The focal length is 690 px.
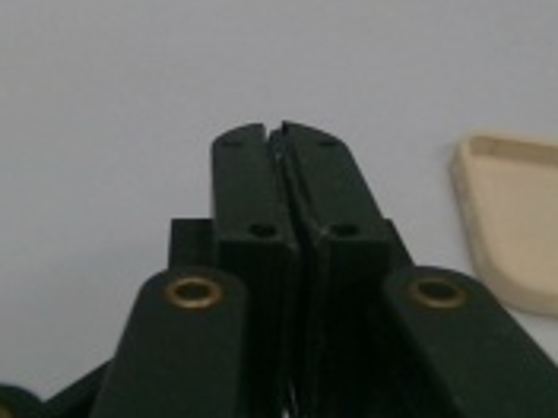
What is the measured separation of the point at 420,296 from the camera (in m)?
0.074

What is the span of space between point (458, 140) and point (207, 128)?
0.097 metres

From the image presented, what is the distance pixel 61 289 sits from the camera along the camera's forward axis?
199 millimetres

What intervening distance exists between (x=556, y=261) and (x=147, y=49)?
0.183m

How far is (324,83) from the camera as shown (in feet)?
0.992

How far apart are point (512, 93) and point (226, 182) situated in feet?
0.860

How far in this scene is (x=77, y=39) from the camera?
0.966ft

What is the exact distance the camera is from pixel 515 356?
0.065 metres

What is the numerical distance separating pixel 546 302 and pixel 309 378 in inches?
6.39

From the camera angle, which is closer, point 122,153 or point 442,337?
point 442,337

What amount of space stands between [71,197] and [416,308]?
0.176m

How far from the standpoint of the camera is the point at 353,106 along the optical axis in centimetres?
29.4

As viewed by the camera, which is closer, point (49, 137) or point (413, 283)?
point (413, 283)

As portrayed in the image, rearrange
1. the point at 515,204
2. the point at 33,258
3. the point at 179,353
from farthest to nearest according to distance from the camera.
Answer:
the point at 515,204
the point at 33,258
the point at 179,353

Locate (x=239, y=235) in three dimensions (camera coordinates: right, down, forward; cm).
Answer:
(-0.5, 0.3, 7.9)

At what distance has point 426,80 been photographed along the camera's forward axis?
1.041ft

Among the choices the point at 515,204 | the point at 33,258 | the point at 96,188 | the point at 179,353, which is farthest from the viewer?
the point at 515,204

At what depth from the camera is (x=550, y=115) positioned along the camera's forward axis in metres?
0.314

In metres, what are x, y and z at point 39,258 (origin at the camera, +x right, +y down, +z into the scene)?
(-0.073, 0.015, 0.206)

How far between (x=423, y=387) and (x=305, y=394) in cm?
2.4

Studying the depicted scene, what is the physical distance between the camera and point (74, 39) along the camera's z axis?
0.294 metres

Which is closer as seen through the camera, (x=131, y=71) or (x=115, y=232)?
(x=115, y=232)

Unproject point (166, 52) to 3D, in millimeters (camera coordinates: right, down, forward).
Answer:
(-50, -70, 299)
